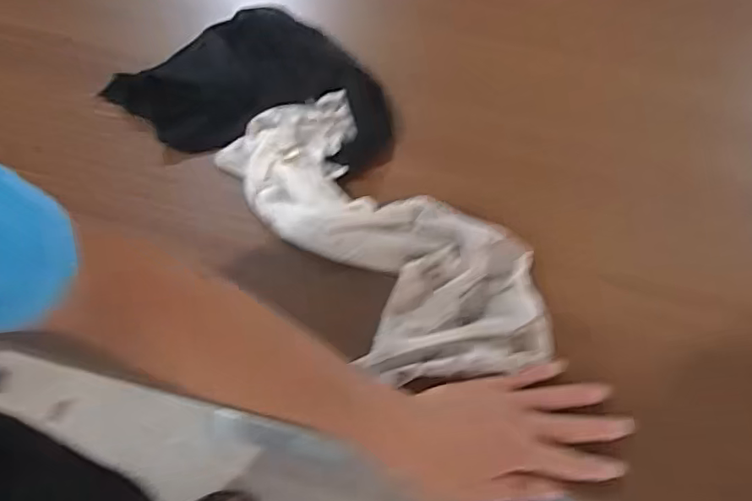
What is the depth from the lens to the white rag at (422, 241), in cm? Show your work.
Opposite edges: (300, 103), (496, 375)
Real size across the line of sight ≈ 31.2 cm
Apparent size = √((496 − 300)² + (375 − 103)²) = 335 px
Focal length ≈ 600 px
Depth = focal length × real size / apparent size = 600 × 31.2 / 335 = 55.9 cm
